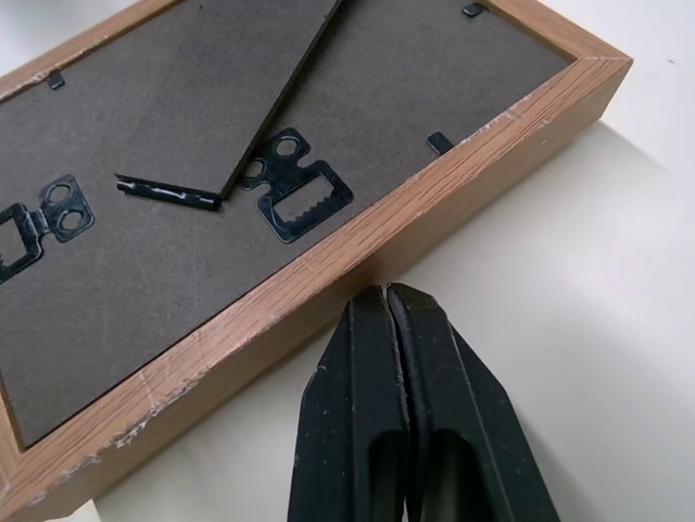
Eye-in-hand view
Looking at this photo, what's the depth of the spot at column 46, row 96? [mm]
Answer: 143 millimeters, roughly.
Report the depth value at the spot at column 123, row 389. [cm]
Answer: It's roughly 8.6 centimeters from the lens.
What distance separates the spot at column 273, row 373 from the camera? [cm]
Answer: 10.6 centimeters or so.
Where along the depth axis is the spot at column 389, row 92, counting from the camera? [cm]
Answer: Maybe 11.3 centimeters.
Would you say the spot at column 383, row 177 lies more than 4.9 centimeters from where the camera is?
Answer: Yes.
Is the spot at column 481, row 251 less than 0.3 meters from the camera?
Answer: Yes.
